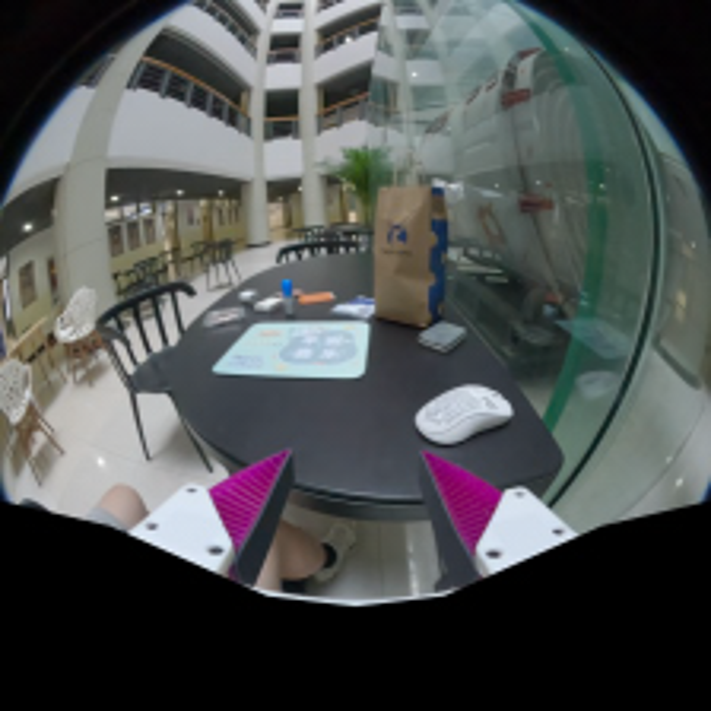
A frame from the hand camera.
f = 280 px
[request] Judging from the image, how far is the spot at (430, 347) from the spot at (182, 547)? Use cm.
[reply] 24.7
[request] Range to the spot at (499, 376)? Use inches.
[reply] 8.3
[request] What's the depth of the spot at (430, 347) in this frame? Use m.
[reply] 0.258
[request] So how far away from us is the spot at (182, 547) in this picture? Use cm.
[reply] 5.3
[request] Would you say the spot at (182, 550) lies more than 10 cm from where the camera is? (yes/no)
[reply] No.
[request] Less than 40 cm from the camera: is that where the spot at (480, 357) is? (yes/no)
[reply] Yes.
